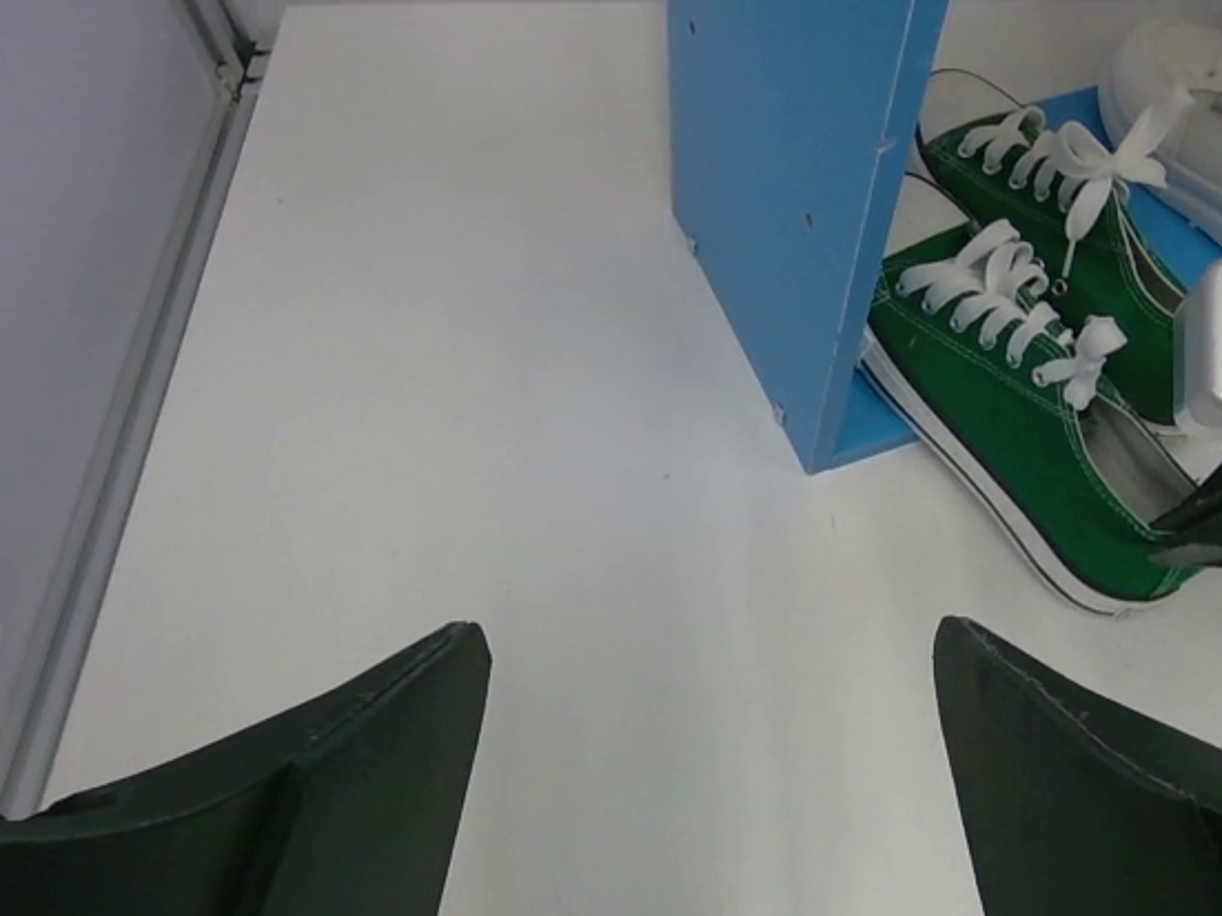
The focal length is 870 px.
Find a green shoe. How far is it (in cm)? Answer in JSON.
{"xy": [970, 353], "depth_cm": 40.2}
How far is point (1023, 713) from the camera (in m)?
0.10
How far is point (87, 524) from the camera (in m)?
0.44
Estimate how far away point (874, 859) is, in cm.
35.6
